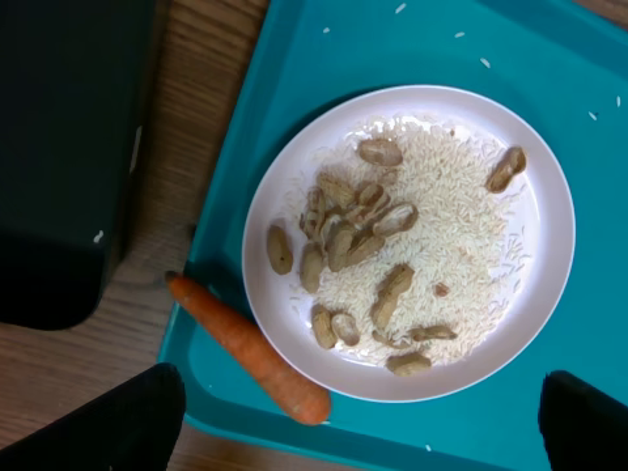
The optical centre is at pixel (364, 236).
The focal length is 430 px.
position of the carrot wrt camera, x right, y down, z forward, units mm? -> (-37, 93, 245)
